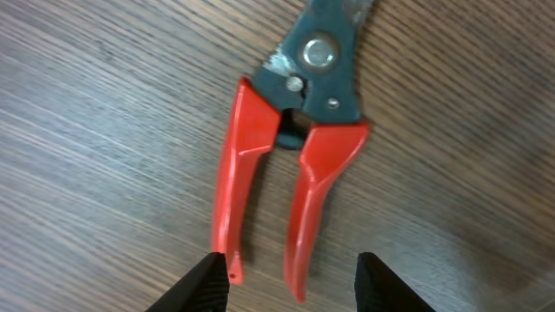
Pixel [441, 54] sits 121 millimetres from the camera.
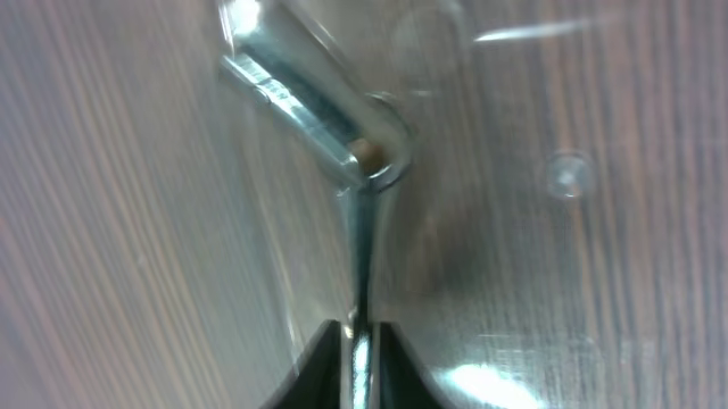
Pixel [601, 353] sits 90 millimetres from the camera.
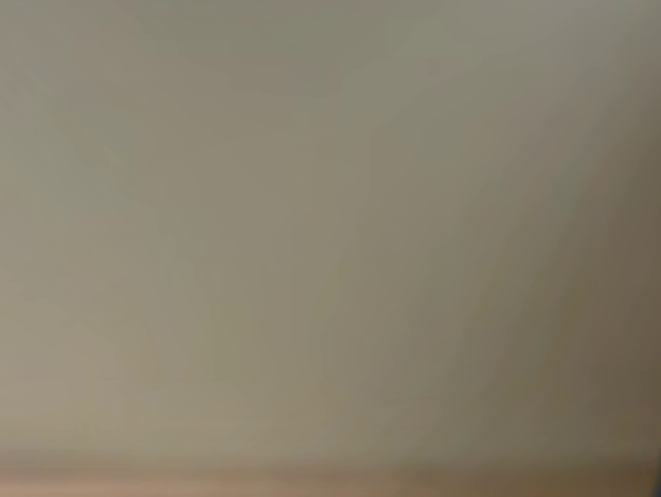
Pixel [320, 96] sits 620 millimetres from the camera.
